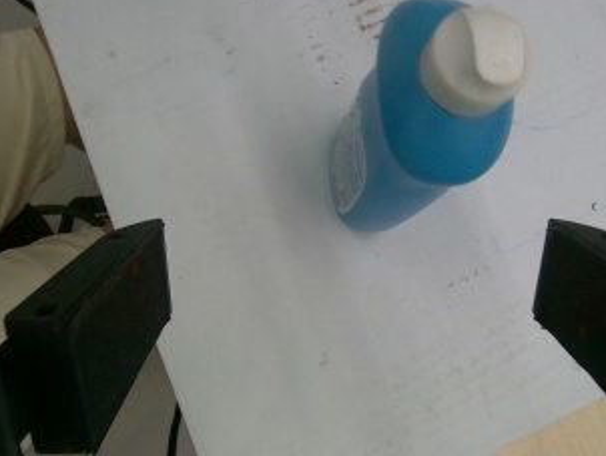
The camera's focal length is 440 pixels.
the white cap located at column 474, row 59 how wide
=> 0.030 m.
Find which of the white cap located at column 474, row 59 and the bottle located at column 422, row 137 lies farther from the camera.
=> The bottle.
